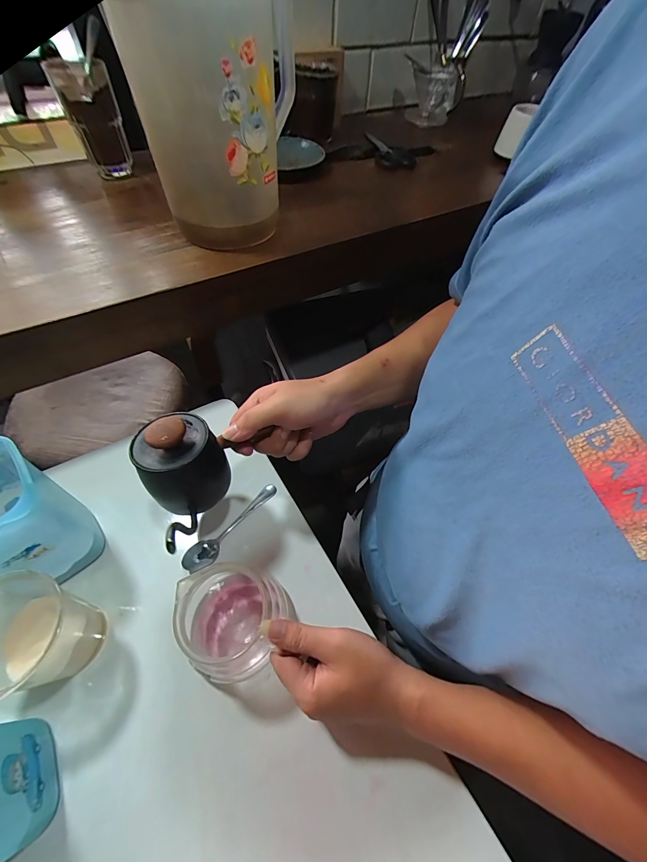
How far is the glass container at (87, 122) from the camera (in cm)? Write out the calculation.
Opposite edges: (72, 62), (116, 179)
Actual span across the view ≈ 18.6 cm
Apparent span = √((116 - 72)² + (179 - 62)²) = 125 px
Focal length ≈ 340 px
Distance from the camera = focal length · actual span / apparent span = 340 · 18.6 / 125 = 50.6 cm
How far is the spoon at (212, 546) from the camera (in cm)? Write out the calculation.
Opposite edges: (182, 567), (276, 490)
Actual span across the view ≈ 14.8 cm
Apparent span = √((276 - 182)² + (567 - 490)²) = 122 px
Distance from the camera = focal length · actual span / apparent span = 340 · 14.8 / 122 = 41.2 cm
